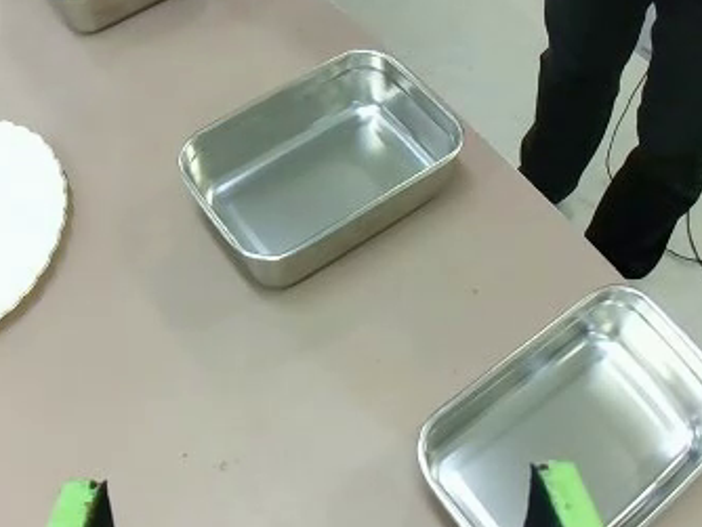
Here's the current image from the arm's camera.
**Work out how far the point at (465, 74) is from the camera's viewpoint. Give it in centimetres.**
185.2 centimetres

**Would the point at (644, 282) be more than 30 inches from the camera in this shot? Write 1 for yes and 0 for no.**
1

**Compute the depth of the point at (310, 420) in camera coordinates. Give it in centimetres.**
48.3 centimetres

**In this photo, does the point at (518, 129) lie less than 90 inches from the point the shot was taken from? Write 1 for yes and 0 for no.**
1

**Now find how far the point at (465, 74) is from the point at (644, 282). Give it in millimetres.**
688 millimetres

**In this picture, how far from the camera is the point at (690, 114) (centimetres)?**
100.4 centimetres

